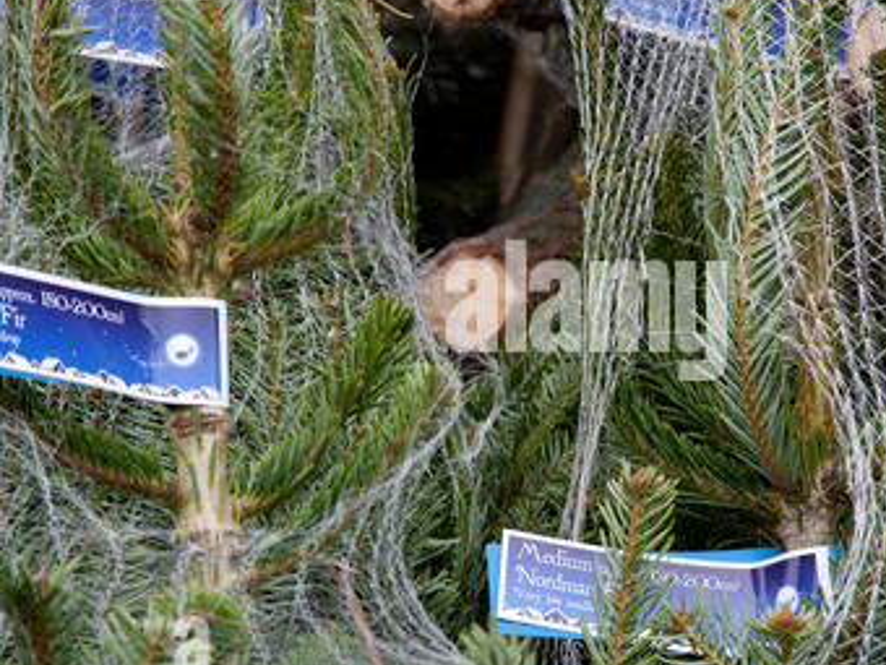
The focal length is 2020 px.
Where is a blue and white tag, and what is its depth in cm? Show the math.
Position in the image: (686, 580)
Edges: (491, 585), (829, 580)
Apparent size = √((829 − 491)² + (585 − 580)²) = 338 px
True size ≈ 17.3 cm
Distance = focal length × true size ÷ apparent size = 2020 × 17.3 ÷ 338 = 103.4 cm
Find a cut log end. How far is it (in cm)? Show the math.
Position in the image: (470, 298)
Edges: (470, 350), (472, 243)
Apparent size = √((472 − 470)² + (350 − 243)²) = 107 px
True size ≈ 6.9 cm
Distance = focal length × true size ÷ apparent size = 2020 × 6.9 ÷ 107 = 130.3 cm
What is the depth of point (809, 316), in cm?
105.6
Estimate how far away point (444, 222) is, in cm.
154.1
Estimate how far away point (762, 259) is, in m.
1.036
